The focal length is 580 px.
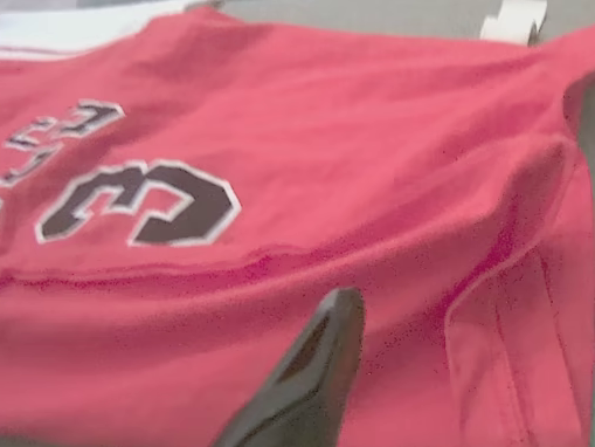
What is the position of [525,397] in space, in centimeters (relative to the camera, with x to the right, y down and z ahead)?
(5.9, 4.7, 14.3)

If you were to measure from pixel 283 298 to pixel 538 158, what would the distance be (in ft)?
0.274

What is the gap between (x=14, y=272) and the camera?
0.765 feet

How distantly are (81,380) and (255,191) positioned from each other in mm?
91

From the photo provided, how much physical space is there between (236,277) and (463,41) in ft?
0.549

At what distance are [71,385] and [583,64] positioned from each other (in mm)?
216

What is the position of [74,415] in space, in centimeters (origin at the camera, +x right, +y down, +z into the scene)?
(-6.2, 5.5, 18.4)

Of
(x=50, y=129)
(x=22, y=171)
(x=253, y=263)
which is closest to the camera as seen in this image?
(x=253, y=263)

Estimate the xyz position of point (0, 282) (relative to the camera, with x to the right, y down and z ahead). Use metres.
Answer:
(-0.100, 0.021, 0.235)

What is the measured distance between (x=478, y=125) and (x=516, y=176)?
0.072 meters

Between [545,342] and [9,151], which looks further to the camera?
[9,151]

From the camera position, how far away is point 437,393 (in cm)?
15.5

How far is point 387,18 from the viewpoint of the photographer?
34.7cm

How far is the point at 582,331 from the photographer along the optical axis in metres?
0.152

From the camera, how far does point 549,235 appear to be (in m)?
0.171

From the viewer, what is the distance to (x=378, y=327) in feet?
0.528

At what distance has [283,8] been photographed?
0.403 metres

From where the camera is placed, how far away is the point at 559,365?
145 millimetres

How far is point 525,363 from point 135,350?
0.117 meters

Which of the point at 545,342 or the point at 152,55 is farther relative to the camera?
the point at 152,55

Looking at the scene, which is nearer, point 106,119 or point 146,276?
point 146,276

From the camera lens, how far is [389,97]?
0.878ft

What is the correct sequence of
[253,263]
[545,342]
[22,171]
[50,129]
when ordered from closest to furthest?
[545,342]
[253,263]
[22,171]
[50,129]
